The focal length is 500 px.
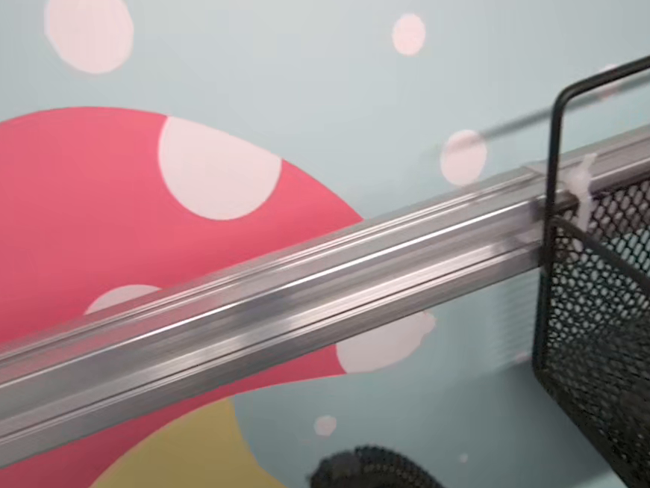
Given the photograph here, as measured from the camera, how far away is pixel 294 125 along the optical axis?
19.7 cm

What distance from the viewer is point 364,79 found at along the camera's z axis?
19.9 centimetres

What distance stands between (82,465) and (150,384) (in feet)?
0.25

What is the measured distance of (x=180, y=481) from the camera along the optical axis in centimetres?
23.3

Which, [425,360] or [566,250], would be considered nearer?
[566,250]

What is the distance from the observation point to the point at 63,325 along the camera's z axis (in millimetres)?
178

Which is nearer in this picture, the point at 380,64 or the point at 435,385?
the point at 380,64

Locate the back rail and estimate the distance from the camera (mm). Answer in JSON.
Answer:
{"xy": [73, 355], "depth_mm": 164}

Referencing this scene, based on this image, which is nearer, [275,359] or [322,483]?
[322,483]

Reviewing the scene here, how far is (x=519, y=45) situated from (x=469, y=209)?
71 mm

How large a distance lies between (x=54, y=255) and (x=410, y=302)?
133mm

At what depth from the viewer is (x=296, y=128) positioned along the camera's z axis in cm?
19.7

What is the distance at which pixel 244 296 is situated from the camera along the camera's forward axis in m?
0.18

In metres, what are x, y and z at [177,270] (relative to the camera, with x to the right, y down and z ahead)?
(-0.058, 0.010, 0.199)

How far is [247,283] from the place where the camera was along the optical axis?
17.7 cm

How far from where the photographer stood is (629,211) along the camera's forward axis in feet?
0.66

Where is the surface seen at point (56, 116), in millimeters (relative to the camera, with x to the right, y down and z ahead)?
(-91, -40, 173)

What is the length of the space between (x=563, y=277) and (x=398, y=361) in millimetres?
89
